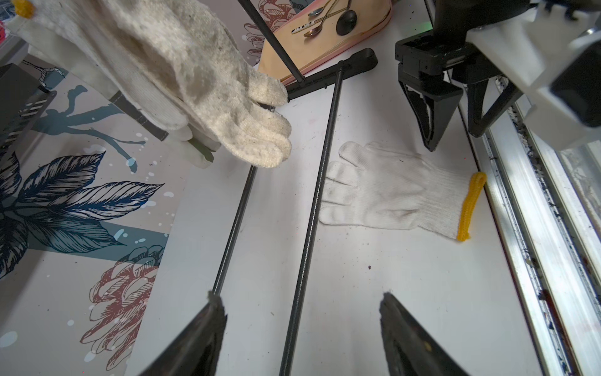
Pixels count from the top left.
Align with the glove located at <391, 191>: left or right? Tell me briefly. Right!
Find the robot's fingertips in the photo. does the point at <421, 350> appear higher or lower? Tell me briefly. The point at <421, 350> is lower in the photo.
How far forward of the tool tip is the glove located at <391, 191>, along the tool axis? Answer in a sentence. That'd be 18.8 cm.
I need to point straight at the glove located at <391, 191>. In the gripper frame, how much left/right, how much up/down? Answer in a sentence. You'd move 12.5 cm to the right and 4.9 cm down.
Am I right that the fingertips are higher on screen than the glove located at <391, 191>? No.
